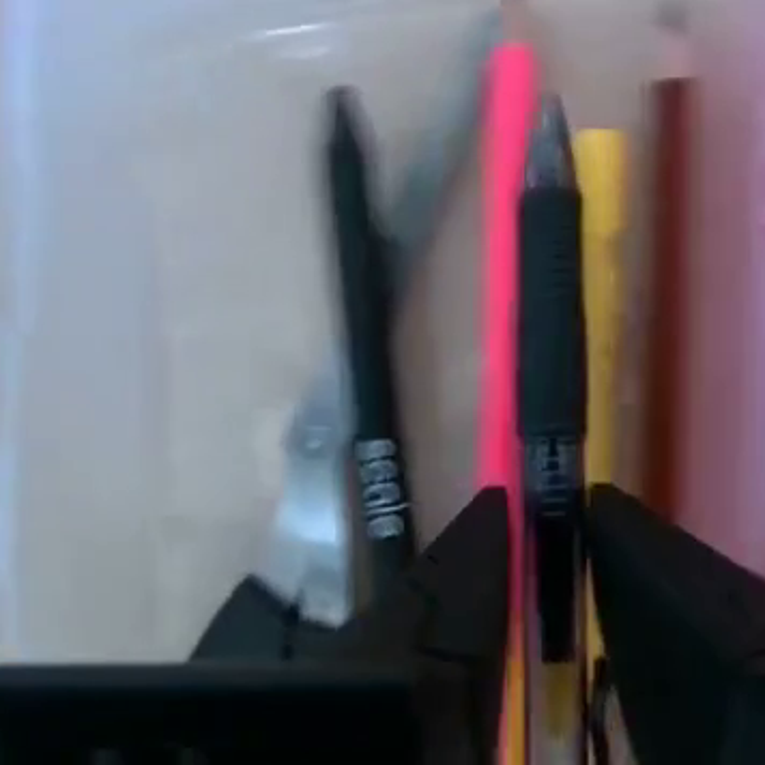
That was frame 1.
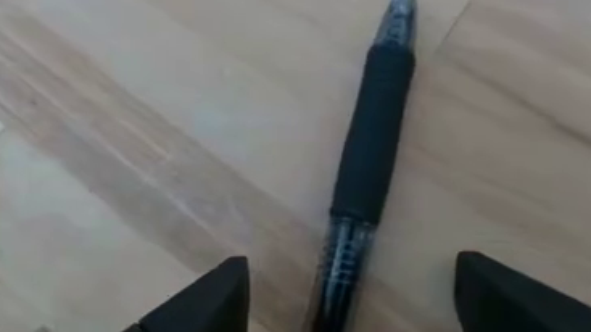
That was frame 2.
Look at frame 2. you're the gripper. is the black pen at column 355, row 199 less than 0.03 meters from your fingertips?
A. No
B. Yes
B
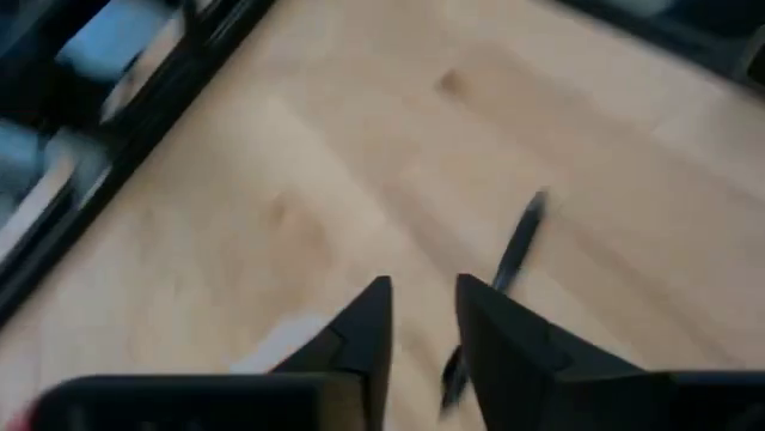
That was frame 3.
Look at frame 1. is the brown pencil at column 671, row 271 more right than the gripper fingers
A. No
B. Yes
B
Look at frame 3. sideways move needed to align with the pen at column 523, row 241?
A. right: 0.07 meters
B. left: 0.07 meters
A
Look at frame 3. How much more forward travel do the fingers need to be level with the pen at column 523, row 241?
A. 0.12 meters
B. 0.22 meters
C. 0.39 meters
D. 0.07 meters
A
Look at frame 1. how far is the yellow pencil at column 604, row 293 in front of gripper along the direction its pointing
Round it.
0.02 meters
